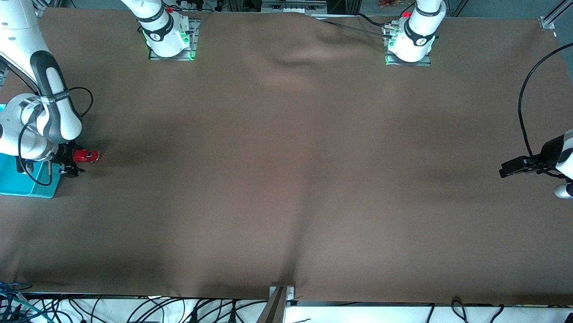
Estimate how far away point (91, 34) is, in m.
1.295
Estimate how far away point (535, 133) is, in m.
1.146
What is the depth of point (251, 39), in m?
1.268
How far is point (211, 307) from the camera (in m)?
0.952
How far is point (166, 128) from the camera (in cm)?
115.3
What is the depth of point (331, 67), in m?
1.237
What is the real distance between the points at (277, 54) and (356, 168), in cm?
58.6
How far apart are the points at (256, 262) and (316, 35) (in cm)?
94.8
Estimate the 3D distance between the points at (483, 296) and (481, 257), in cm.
12.3
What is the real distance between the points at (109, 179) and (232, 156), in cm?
46.1
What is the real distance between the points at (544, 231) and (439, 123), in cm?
51.3
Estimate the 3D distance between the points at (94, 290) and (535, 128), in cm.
172.0
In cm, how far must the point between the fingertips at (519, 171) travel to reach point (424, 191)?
35.6
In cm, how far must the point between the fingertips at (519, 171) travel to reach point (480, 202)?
36.8
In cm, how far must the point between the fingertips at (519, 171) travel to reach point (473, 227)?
37.0
